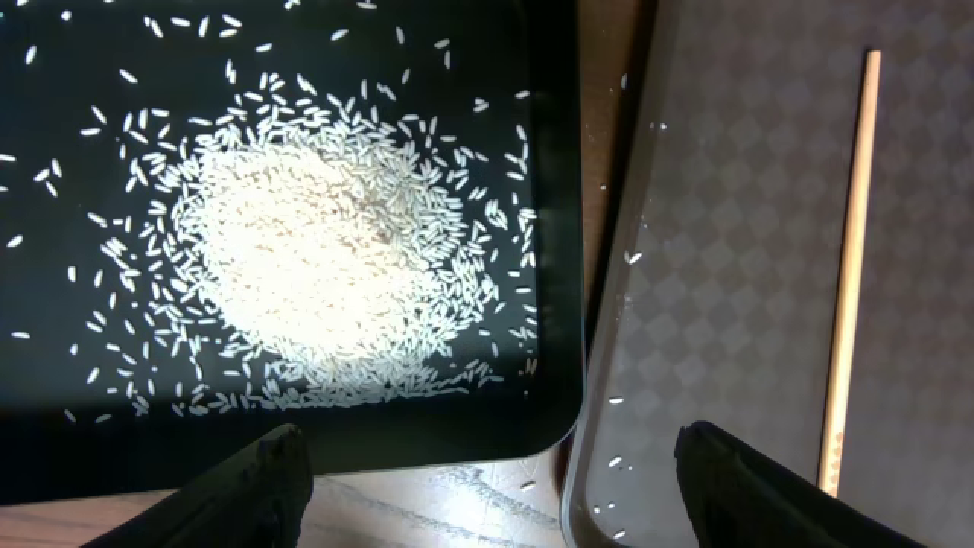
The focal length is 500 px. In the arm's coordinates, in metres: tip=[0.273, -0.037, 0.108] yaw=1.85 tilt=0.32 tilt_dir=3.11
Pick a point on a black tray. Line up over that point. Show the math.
Black tray: at (130, 454)
Going straight down, the gripper lands at: (460, 314)
Error right in the picture: about -0.131 m
Error up in the picture: about -0.054 m
Picture right, in the arm's axes = (cos(yaw), sin(yaw)) = (cos(1.85), sin(1.85)) = (-0.276, 0.961)
Picture up, in the arm's axes = (-sin(yaw), cos(yaw)) = (-0.961, -0.276)
Move = error right * picture right + error up * picture up = -0.131 * (-0.276, 0.961) + (-0.054) * (-0.961, -0.276) = (0.088, -0.111) m
New position = tip + move = (0.273, -0.037) + (0.088, -0.111) = (0.361, -0.148) m
Distance to move = sqrt(0.088^2 + (-0.111)^2) = 0.142 m
Lined up before moving (within 0.02 m)? 0.142 >= 0.02, so no
